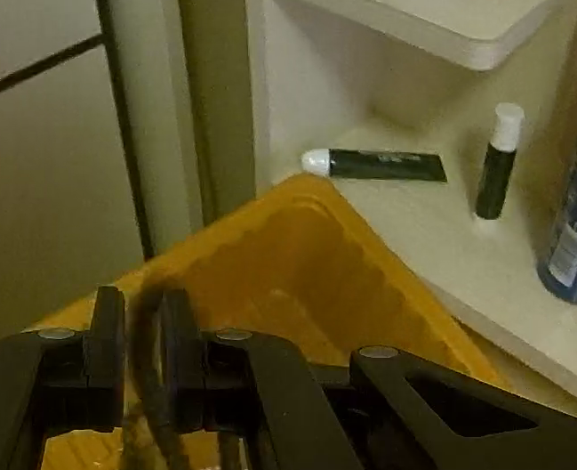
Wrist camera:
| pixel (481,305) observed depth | 13 inches |
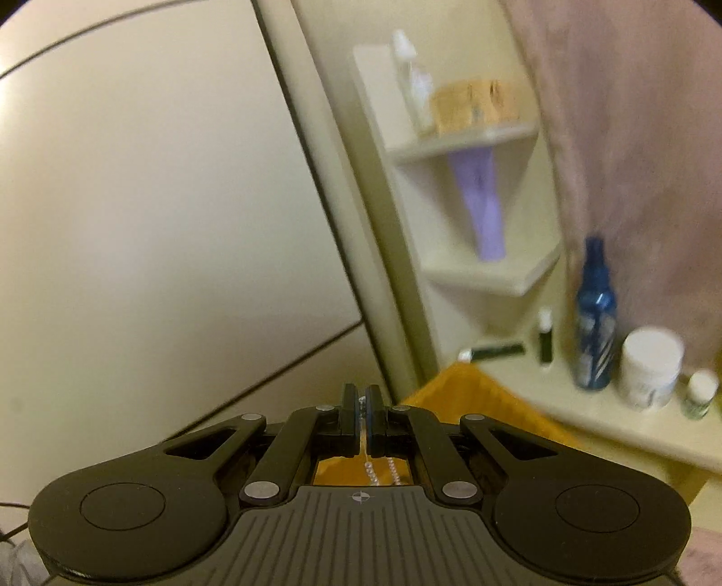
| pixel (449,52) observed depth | 11 inches |
